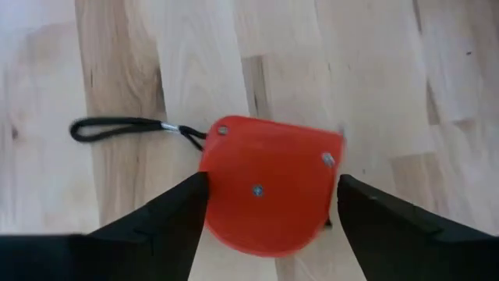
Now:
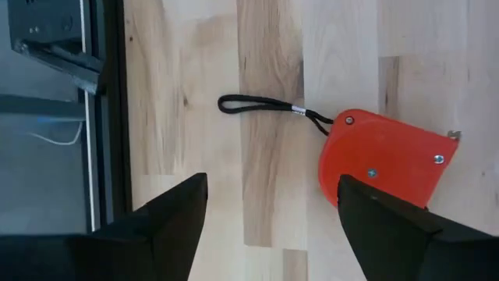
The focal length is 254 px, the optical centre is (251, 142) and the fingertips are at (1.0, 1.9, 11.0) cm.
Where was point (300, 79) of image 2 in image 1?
[159, 90]
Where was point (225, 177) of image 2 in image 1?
[77, 227]
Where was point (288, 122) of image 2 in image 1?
[150, 143]
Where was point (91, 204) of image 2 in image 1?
out of view
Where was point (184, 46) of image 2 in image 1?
[10, 63]
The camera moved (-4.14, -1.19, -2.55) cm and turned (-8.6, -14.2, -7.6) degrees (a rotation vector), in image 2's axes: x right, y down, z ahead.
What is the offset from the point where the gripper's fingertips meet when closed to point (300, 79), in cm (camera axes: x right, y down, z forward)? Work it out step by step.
Match in image 1: (159, 90)
Lens distortion: small
With the camera's turn undone = (159, 90) rotated by (8.6, 14.2, 7.6) degrees = (233, 45)
Disparity in x = 233 − 300 = -67 px
Pixels from centre = 233 − 251 = -18 px
Depth = (focal length × move right − pixels from centre × move ahead) ÷ disparity = (254 × (-4.14) − (-18) × (-2.55)) ÷ (-67) = (-1051.56 − 45.9) ÷ (-67) = -1097.46 ÷ (-67) = 16.4 cm
Right of the camera = (x − centre x) × depth ÷ focal length = (300 − 251) × 16.4 ÷ 254 = 3.2 cm
Down from the camera = (y − centre y) × depth ÷ focal length = (79 − 142) × 16.4 ÷ 254 = -4.1 cm
Offset = (right, down, depth) − fingertips = (3.2, -4.1, 16.4) − (1.0, 1.9, 11.0) = (2.2, -6.0, 5.4) cm
Between the fingers? no
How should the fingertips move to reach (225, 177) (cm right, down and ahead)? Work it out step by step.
Match in image 1: (77, 227)
Lens distortion: small
With the camera's turn undone = (77, 227) rotated by (8.6, 14.2, 7.6) degrees = (155, 163)
Disparity in x = 155 − 225 = -70 px
Pixels from centre = 155 − 251 = -96 px
Depth = (focal length × move right − pixels from centre × move ahead) ÷ disparity = (254 × (-4.14) − (-96) × (-2.55)) ÷ (-70) = (-1051.56 − 244.8) ÷ (-70) = -1296.36 ÷ (-70) = 18.5 cm
Right of the camera = (x − centre x) × depth ÷ focal length = (225 − 251) × 18.5 ÷ 254 = -1.9 cm
Down from the camera = (y − centre y) × depth ÷ focal length = (177 − 142) × 18.5 ÷ 254 = 2.5 cm
Offset = (right, down, depth) − fingertips = (-1.9, 2.5, 18.5) − (1.0, 1.9, 11.0) = (-2.9, 0.6, 7.5) cm
Between the fingers? no
